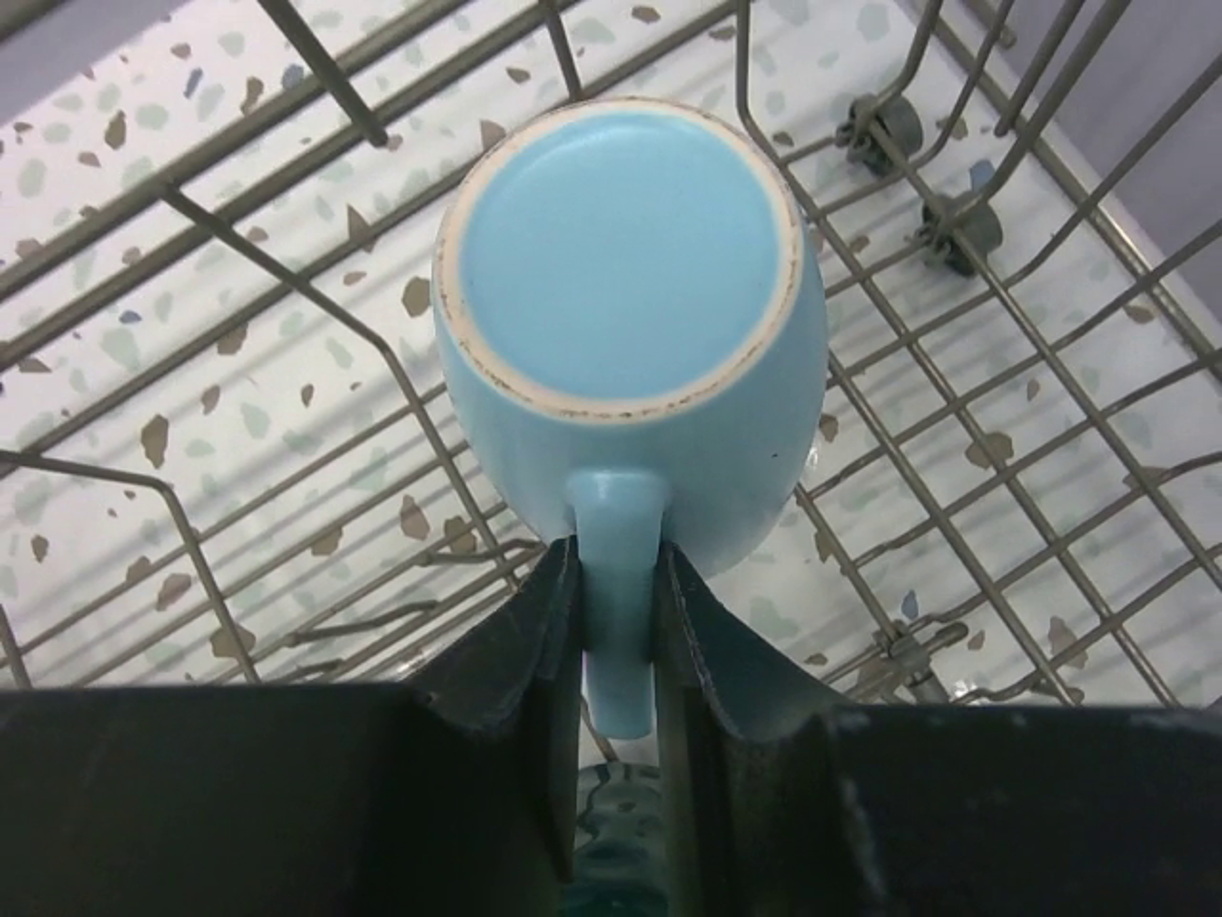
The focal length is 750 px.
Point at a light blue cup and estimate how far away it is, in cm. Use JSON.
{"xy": [631, 285], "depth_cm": 11.6}
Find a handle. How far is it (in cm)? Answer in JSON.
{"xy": [617, 505], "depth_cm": 12.0}
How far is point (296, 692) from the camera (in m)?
0.03
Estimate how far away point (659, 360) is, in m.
0.11
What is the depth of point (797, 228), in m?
0.12
